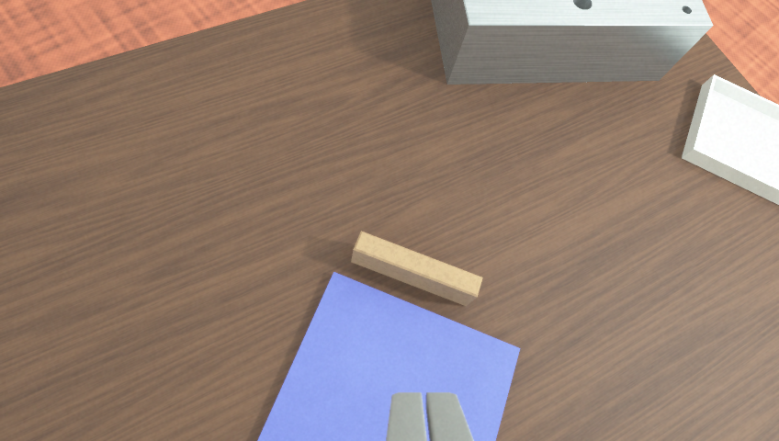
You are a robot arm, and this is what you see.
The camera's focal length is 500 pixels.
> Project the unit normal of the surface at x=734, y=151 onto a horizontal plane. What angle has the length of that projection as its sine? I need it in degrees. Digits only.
0
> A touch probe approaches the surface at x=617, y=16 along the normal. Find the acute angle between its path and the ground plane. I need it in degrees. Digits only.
90
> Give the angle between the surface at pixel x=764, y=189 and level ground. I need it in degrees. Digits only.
89
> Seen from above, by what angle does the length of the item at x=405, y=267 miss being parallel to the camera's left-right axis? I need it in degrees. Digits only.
20
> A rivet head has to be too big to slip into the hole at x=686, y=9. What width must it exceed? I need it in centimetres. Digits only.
0.5
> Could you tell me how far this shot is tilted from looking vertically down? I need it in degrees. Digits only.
23
